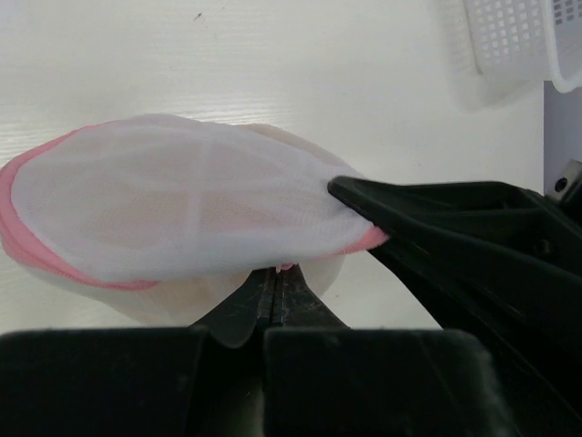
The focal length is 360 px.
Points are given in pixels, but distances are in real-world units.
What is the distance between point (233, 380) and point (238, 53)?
300 mm

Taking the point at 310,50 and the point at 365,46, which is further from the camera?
the point at 365,46

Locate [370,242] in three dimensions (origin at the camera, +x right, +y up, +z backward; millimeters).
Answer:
(30, -9, -135)

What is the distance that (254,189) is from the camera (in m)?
0.148

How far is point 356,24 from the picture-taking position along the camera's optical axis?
363 mm

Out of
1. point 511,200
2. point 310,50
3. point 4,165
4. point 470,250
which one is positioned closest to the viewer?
point 470,250

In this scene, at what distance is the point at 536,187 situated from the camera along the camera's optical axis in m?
0.596

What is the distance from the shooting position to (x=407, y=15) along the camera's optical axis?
40.0 centimetres

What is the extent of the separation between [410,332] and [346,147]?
0.351 metres

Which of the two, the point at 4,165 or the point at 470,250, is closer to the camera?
the point at 470,250

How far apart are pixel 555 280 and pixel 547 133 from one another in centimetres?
64.2

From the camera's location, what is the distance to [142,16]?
10.21 inches

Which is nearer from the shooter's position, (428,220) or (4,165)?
(428,220)

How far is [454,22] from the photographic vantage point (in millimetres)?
444

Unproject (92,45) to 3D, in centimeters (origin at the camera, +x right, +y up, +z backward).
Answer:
(-13.6, 11.9, -24.5)

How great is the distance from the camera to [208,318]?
83 millimetres

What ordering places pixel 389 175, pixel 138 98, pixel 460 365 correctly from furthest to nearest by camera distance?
pixel 389 175
pixel 138 98
pixel 460 365

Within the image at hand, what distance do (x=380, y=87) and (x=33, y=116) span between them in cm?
31.7

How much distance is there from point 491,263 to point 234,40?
0.271 m

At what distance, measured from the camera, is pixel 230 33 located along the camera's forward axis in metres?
0.295

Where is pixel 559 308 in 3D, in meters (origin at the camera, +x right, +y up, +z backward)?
(0.073, -0.025, -0.095)

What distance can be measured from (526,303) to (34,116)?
0.283m

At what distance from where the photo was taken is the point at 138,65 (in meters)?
0.261
